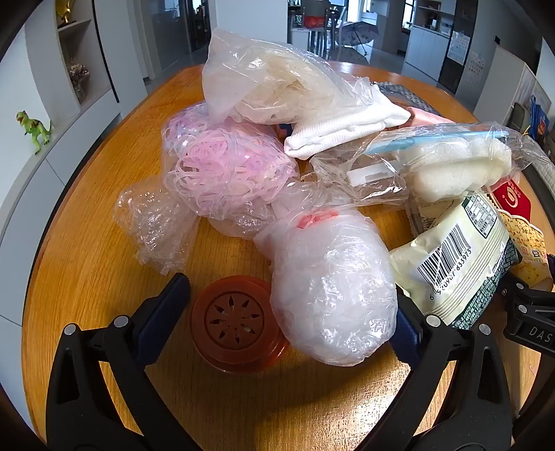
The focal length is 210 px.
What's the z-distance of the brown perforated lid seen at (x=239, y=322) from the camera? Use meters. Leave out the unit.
0.089
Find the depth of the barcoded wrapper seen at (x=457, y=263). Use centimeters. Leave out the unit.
7.5
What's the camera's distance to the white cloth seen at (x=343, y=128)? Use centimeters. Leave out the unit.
10.1
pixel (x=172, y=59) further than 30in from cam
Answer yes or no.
yes
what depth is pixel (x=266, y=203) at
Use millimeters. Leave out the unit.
104
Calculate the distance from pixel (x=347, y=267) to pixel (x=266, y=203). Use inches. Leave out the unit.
2.1
